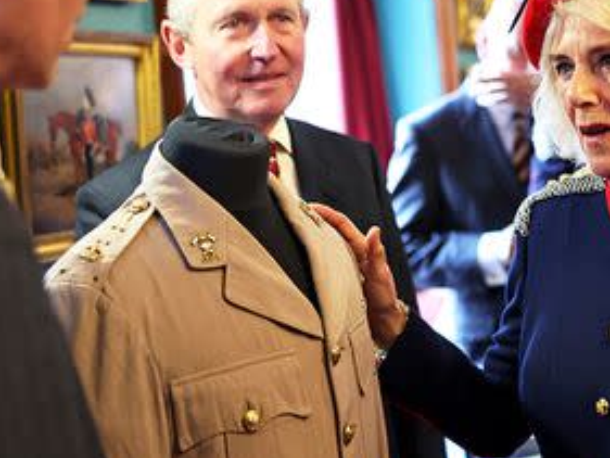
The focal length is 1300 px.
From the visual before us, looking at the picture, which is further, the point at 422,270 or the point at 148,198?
the point at 422,270

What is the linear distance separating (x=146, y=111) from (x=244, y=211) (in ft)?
6.59

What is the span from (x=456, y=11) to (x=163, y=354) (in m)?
4.96

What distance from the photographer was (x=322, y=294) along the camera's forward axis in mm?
1518

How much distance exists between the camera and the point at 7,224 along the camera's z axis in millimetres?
960

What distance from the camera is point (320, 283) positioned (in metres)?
1.53

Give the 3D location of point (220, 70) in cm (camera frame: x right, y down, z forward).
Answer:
(-15, -27, 227)

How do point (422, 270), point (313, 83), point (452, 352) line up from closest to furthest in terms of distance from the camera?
1. point (452, 352)
2. point (422, 270)
3. point (313, 83)

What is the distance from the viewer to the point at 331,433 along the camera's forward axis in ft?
4.88

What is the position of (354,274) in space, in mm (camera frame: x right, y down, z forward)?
(65, 59, 1680)

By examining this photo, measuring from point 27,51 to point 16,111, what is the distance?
201cm

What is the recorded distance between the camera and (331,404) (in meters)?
1.49

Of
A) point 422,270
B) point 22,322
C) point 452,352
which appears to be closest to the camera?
point 22,322

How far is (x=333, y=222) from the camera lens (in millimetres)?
1752

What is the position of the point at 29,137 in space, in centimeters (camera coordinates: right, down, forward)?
(-62, -21, 304)

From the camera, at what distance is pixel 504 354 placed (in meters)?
1.97

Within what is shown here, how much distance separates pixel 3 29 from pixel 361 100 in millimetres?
4886

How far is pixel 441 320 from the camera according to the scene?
4.31 metres

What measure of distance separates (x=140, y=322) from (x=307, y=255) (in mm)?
275

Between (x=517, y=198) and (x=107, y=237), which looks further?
(x=517, y=198)

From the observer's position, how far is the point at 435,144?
133 inches

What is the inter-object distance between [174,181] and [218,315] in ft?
0.53
